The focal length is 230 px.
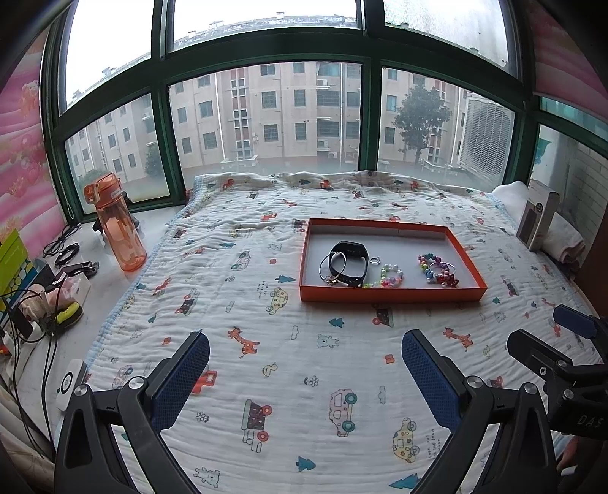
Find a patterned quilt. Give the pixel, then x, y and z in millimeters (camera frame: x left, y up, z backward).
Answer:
(266, 342), at (47, -97, -275)

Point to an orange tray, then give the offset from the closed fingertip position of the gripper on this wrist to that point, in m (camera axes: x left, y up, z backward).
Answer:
(388, 295), offset (-0.115, -0.008, -0.176)

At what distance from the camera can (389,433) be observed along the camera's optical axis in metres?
0.18

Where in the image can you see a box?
[538, 220]

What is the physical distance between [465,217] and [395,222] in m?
0.27

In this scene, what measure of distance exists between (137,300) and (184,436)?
26.2 cm

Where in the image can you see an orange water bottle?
(118, 224)

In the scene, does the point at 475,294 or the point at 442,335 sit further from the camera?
the point at 475,294

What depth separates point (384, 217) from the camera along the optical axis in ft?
1.68

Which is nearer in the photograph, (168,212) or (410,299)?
(410,299)

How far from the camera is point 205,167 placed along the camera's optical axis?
64.5 centimetres

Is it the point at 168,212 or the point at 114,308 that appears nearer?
the point at 114,308

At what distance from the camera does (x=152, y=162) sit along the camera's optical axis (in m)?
0.60

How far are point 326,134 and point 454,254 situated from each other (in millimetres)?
468

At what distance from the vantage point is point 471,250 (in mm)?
413

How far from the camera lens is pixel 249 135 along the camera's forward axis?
591mm

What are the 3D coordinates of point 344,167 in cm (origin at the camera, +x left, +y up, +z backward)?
(-11.8, 29.3, -65.4)

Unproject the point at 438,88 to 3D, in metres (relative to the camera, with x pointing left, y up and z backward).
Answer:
(-0.403, 0.531, -0.466)

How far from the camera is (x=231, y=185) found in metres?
0.62

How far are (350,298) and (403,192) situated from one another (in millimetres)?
458

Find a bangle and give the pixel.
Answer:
[437,270]

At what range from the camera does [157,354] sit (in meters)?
0.25

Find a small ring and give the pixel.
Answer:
(375,260)
